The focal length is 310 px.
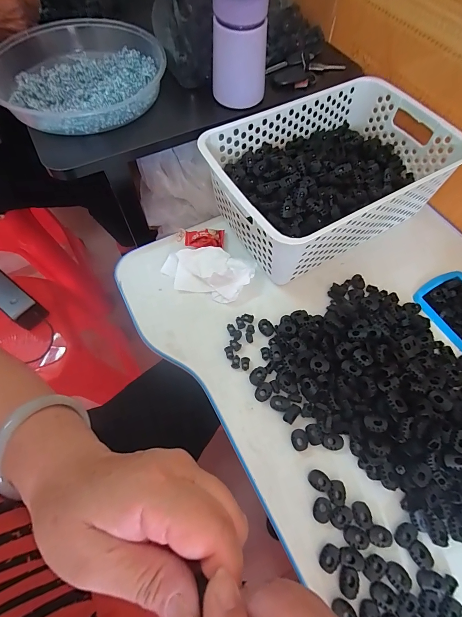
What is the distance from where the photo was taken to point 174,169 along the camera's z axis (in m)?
0.481

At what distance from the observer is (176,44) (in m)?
0.438

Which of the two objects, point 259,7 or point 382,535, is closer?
point 382,535

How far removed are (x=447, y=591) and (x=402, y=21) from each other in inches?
27.55

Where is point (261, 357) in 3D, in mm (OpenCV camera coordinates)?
(37, 60, 376)

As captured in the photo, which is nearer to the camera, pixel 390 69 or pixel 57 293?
pixel 390 69

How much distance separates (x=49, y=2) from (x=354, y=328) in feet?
2.691

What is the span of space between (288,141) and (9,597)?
1.832 feet

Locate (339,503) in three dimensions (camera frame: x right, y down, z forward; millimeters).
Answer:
(107, 190, 300)

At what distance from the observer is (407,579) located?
27.5 centimetres

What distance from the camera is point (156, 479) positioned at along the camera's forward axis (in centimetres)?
15.0

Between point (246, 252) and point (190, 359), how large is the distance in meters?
0.175

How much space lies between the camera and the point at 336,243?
0.396 metres

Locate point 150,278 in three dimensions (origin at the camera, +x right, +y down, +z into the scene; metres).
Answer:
(-0.110, -0.042, 0.433)

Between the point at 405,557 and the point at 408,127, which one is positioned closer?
the point at 405,557

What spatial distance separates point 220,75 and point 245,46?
4.9cm

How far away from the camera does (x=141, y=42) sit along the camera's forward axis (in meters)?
0.491

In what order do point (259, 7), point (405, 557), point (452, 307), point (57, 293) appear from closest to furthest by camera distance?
point (405, 557), point (259, 7), point (452, 307), point (57, 293)

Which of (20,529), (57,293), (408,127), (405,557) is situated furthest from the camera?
(57,293)

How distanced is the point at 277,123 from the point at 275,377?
13.94 inches

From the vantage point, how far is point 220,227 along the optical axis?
0.476 metres

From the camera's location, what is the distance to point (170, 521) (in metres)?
0.138

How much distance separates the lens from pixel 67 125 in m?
0.407
